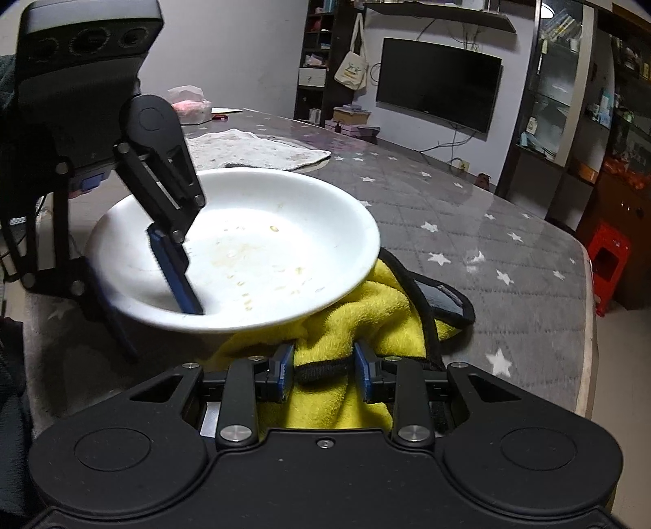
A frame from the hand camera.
### Please verify whether the lens is less than 80 cm from the spot at (556, 179). Return a boolean.
false

### depth of the spot at (413, 375)
8 cm

### between the spot at (469, 279) and the spot at (341, 282) which is further from camera
the spot at (469, 279)

